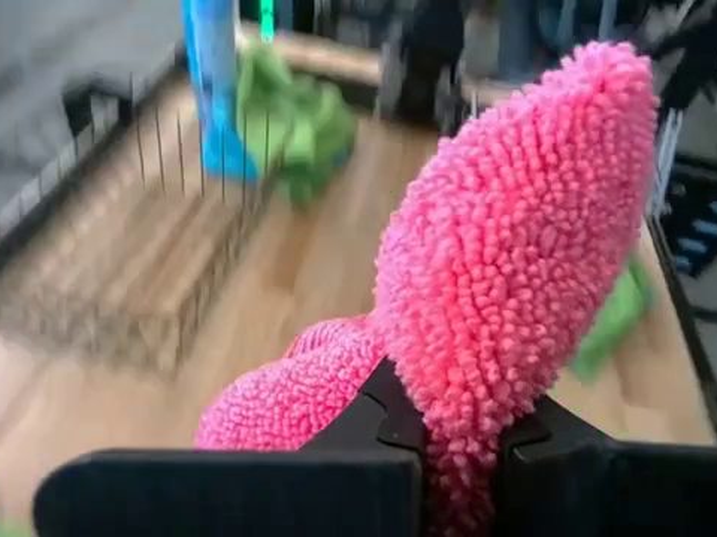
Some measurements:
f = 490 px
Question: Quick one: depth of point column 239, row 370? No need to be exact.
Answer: 46 centimeters.

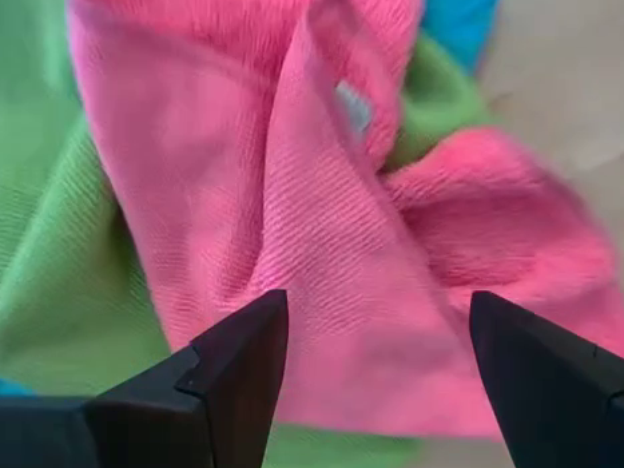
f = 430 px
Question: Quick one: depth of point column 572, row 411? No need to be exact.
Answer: 6 centimeters.

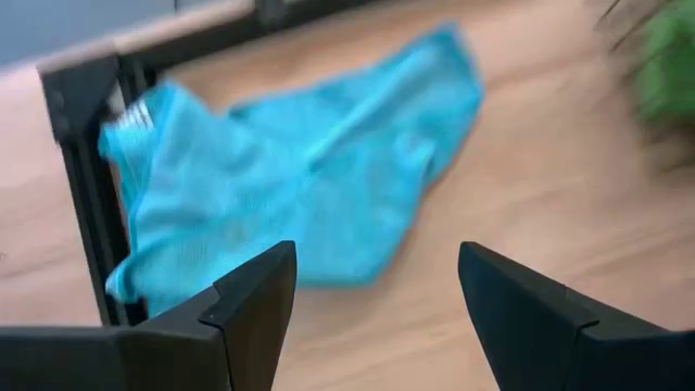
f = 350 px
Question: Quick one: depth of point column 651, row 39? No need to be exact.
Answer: 27 centimeters.

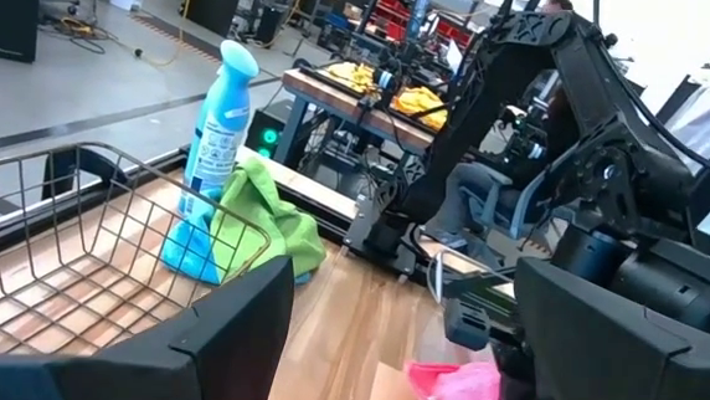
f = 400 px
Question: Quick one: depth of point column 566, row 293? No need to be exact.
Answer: 8 centimeters.

